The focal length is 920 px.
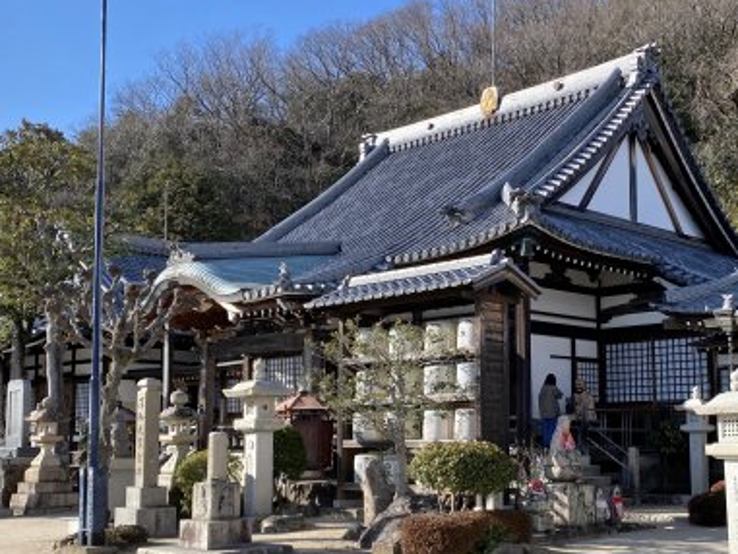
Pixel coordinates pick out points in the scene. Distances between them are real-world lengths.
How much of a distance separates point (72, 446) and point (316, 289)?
14.5 metres

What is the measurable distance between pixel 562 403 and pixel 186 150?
3590cm

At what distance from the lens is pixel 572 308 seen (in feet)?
60.3

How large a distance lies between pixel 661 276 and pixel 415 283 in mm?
5432

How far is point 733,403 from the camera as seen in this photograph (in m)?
7.92

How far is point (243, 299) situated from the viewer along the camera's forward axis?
57.4 ft

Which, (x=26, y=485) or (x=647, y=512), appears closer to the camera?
(x=647, y=512)

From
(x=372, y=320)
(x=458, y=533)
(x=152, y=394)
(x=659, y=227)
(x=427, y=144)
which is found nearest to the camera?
(x=458, y=533)

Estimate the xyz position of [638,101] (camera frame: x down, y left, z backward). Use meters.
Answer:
(-3.93, -6.02, -20.37)

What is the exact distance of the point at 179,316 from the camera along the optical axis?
21.0m

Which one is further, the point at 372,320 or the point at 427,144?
the point at 427,144

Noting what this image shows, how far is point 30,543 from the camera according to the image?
46.7 ft

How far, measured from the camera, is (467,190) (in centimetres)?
2081

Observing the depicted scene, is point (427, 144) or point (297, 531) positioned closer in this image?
point (297, 531)

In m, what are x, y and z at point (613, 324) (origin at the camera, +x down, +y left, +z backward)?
(0.97, -5.02, -18.57)

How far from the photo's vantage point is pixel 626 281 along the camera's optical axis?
60.6ft

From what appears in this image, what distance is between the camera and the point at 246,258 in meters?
20.2

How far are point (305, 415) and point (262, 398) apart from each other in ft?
15.2

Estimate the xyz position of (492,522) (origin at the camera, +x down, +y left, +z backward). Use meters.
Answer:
(2.95, -1.49, -10.90)

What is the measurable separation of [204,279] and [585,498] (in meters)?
8.83

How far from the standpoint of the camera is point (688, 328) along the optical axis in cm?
1624

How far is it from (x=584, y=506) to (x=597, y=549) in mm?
1403

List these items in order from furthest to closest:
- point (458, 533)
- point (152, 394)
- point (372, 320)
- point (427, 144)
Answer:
point (427, 144) > point (372, 320) > point (152, 394) > point (458, 533)
